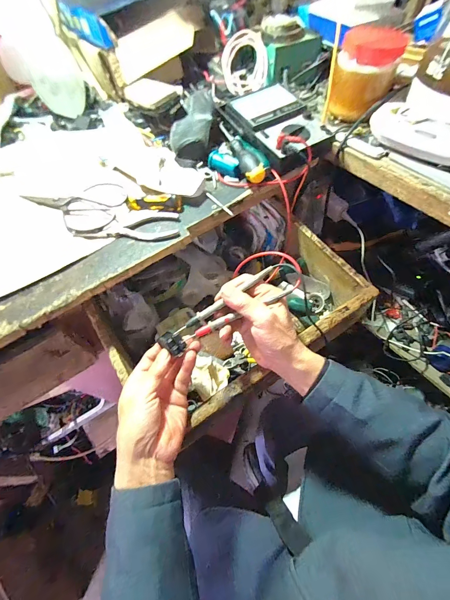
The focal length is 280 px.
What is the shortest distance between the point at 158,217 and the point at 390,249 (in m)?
0.617

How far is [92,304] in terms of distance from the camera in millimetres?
453

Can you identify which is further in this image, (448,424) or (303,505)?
(303,505)

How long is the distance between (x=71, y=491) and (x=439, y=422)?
1050mm

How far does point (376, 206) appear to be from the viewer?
735mm

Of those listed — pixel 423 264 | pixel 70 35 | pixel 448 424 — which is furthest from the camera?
pixel 423 264

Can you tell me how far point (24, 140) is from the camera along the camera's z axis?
21.73 inches

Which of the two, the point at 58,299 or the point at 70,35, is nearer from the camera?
the point at 58,299

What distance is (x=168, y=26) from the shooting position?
533mm

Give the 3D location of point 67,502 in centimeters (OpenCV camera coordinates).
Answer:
(-49.7, 63.8, 89.4)

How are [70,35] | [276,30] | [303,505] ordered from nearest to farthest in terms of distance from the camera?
[303,505], [276,30], [70,35]

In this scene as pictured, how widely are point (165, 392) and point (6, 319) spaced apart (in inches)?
8.58

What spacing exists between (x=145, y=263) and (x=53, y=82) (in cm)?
41.3

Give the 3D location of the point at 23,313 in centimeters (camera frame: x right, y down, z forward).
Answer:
(-25.3, 1.7, 35.7)

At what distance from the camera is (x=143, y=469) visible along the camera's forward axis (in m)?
0.302

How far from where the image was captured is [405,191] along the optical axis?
43.4cm

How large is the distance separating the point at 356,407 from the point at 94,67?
79.1cm

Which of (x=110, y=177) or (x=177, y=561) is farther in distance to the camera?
(x=110, y=177)

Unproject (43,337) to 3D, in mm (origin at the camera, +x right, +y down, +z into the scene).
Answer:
(-267, 56, 420)

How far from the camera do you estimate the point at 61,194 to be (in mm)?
465

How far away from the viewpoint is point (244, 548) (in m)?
0.414

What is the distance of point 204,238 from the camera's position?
0.547 m

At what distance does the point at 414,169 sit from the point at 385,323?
1.357ft
